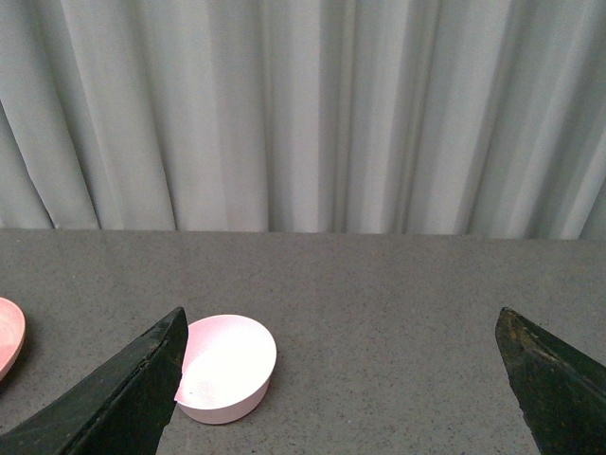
depth at the bowl @ (230, 351) (mm): 453
the bowl @ (230, 351) lateral side: left
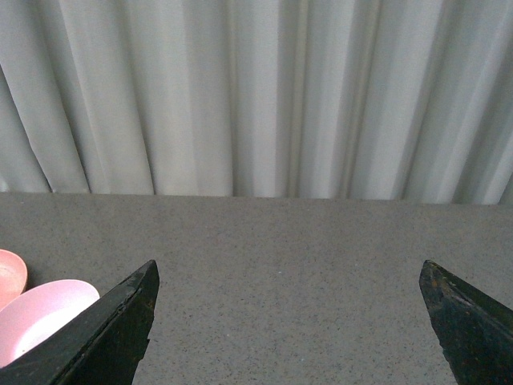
depth at the plate @ (45, 308) (mm): 416
the plate @ (45, 308) lateral side: left
